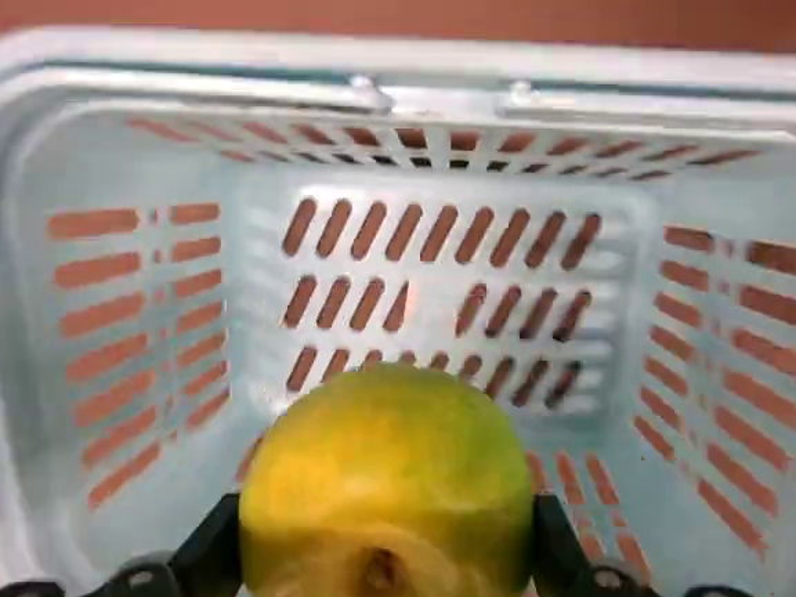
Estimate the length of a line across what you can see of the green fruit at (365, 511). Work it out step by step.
True size ≈ 7.1 cm
Endpoints: (239, 511), (531, 511)
Size in pixels = 531 - 239 = 292 px
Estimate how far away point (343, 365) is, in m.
0.360
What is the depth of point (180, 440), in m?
0.291
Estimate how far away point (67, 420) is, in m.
0.211
